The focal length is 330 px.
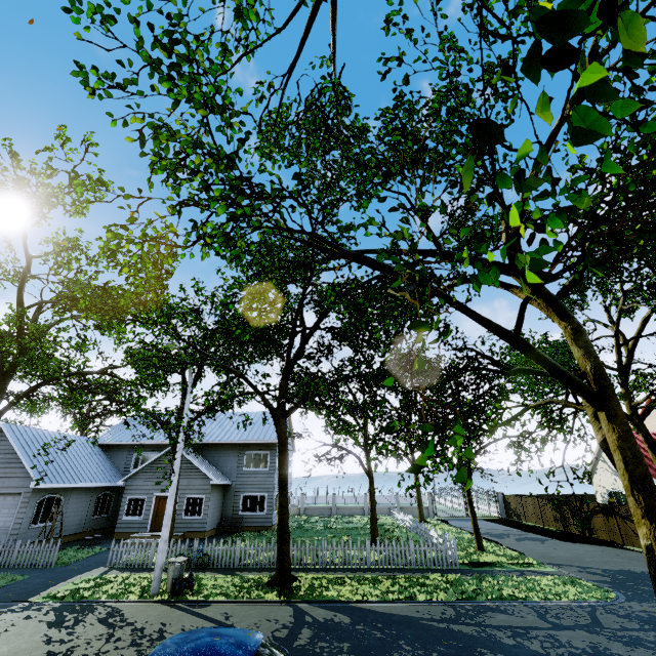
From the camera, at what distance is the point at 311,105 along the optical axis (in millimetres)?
7879

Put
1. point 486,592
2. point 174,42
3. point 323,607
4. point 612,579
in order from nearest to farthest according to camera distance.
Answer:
1. point 174,42
2. point 323,607
3. point 486,592
4. point 612,579

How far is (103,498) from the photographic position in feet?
77.6

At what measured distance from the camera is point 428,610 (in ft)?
33.4

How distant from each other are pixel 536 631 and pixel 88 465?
26.8 m

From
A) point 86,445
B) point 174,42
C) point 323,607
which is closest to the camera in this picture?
point 174,42

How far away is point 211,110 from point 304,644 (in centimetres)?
1111

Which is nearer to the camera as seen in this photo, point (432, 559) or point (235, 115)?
point (235, 115)

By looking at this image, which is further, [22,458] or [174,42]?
[22,458]

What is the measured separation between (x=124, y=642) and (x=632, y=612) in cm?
1442

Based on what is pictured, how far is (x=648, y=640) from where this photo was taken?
818 cm

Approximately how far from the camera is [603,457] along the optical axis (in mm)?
25453

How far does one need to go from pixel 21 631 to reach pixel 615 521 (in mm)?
28756

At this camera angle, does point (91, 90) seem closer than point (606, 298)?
Yes

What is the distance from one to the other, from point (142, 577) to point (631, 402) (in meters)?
28.2

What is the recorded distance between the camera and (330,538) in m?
20.5

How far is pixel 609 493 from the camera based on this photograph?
82.0 ft

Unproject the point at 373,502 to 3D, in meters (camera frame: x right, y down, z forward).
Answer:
(2.71, 10.38, 19.48)

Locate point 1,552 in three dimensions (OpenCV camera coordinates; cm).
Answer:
(-1655, 1140, 1662)

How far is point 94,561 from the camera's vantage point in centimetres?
1598

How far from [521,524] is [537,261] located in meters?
36.9

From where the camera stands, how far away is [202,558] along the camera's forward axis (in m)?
14.9

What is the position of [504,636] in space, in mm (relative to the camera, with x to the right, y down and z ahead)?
(4557, 7938, 8453)
